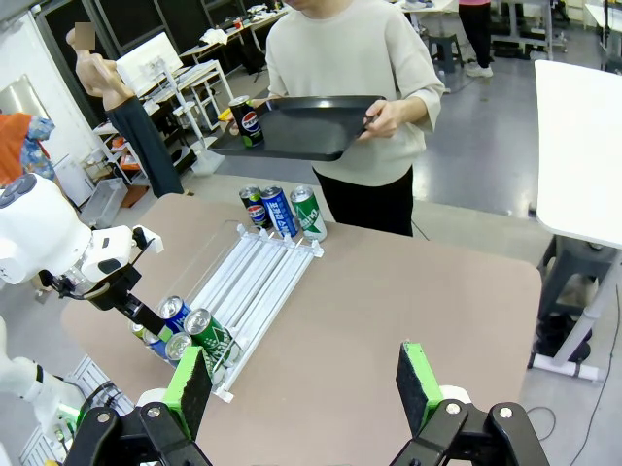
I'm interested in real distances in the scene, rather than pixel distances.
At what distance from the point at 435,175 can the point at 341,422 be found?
79.99 inches

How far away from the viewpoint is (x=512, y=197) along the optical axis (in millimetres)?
1926

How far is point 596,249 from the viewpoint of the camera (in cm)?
106.5

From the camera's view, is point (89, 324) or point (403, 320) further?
point (89, 324)

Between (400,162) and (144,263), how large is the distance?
784 millimetres

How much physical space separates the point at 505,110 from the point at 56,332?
4.131m

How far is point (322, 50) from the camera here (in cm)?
74.1

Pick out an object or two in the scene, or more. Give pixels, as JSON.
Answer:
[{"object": "black tray", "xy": [300, 126]}]

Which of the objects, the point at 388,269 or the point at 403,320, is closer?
the point at 403,320

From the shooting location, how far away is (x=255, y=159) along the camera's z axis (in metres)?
2.979

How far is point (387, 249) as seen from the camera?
0.731 meters

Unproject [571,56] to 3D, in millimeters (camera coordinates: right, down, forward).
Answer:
(3130, -2204, 2969)

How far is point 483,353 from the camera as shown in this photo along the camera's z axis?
0.519 metres

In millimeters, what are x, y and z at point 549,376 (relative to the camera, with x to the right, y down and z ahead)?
(1045, 599, 1214)

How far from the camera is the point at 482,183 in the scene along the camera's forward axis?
2071 millimetres

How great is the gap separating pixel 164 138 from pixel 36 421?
297.7cm

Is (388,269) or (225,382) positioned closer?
(225,382)

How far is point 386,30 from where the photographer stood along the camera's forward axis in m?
0.676
